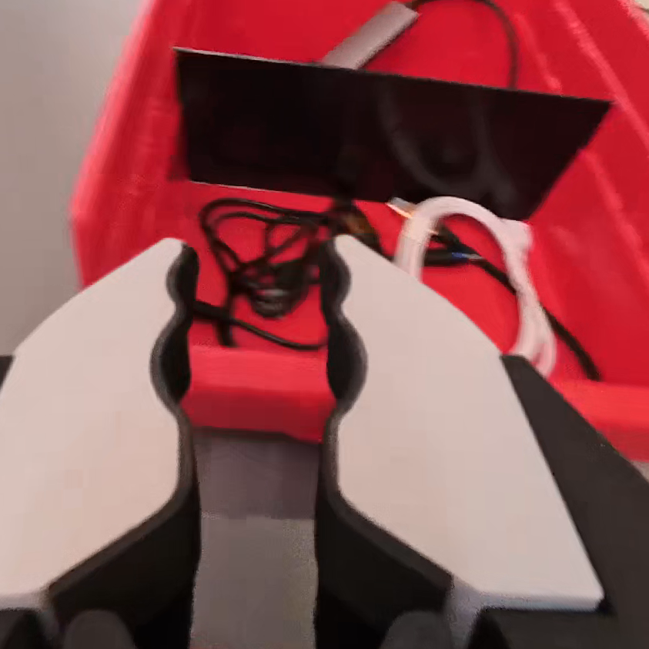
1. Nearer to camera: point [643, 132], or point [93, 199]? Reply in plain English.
Going with point [93, 199].
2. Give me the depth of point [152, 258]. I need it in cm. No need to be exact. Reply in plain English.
11 centimetres or so.
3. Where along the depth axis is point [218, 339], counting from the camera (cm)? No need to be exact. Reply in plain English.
I'd estimate 26 centimetres.
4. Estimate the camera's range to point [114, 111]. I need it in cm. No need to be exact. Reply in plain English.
I'd say 18 centimetres.
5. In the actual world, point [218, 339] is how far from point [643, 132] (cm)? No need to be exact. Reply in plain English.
Somewhere around 20 centimetres.
